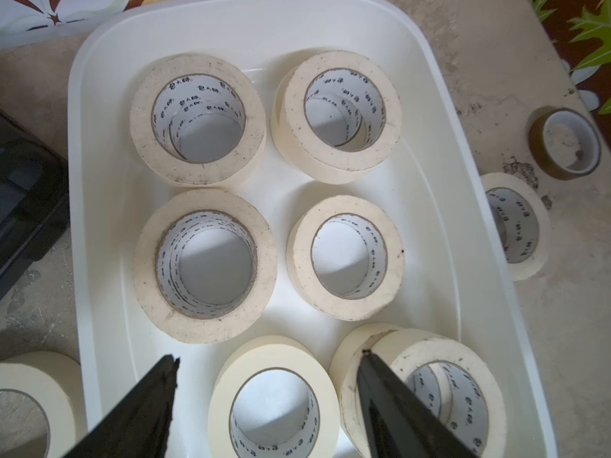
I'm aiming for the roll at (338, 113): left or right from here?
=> right
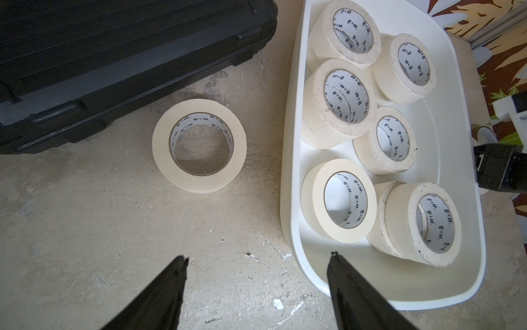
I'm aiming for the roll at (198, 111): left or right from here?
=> left
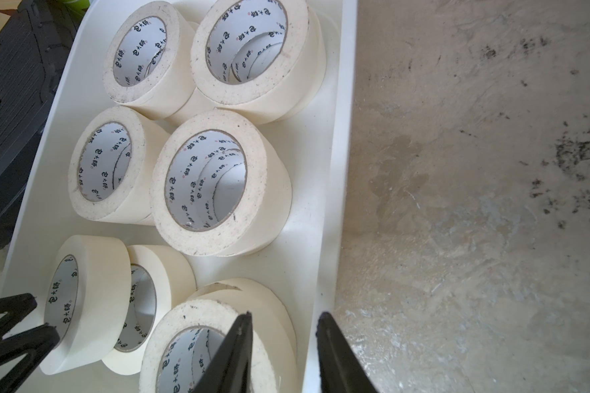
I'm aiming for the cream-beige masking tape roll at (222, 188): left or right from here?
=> left
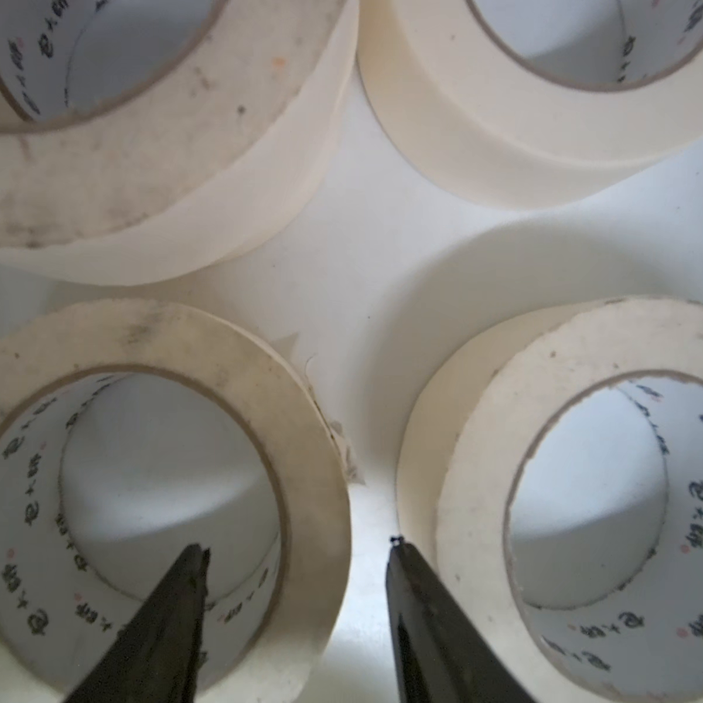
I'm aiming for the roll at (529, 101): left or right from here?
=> right
